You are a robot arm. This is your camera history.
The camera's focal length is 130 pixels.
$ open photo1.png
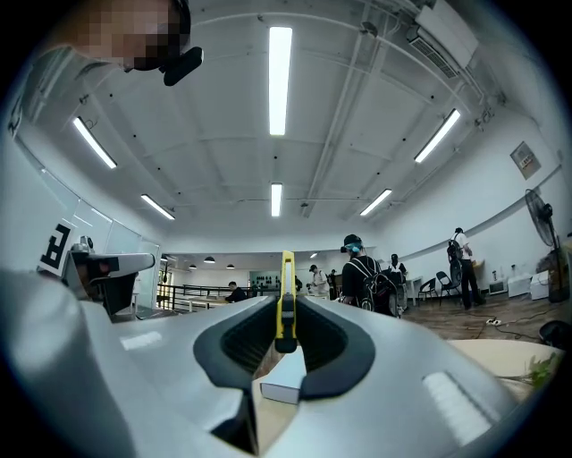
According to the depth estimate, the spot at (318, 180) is 10.9 ft from the camera.
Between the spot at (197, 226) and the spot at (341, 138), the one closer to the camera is the spot at (341, 138).
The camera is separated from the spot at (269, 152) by 8.6 ft.
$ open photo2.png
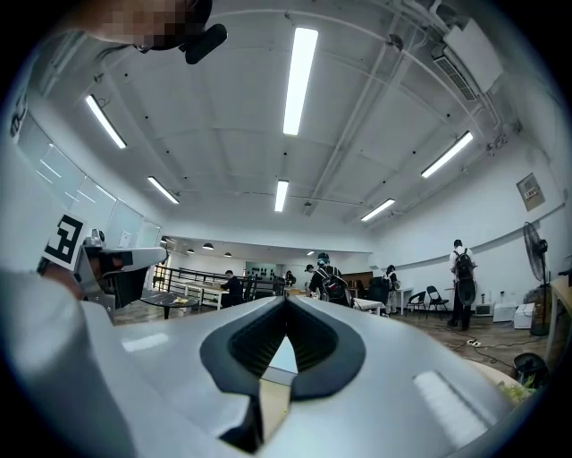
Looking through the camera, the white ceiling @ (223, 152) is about 9.1 ft away.
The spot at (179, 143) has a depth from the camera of 7.7 ft.
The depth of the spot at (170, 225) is 13.4 ft.
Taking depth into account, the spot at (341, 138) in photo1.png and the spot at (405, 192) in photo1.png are 9.1 ft apart.
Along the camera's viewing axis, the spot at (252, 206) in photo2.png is 15.3 ft out.
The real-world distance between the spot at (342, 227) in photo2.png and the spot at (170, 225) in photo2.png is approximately 21.2 ft.
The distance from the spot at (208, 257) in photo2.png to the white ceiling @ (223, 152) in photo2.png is 14.7 ft.
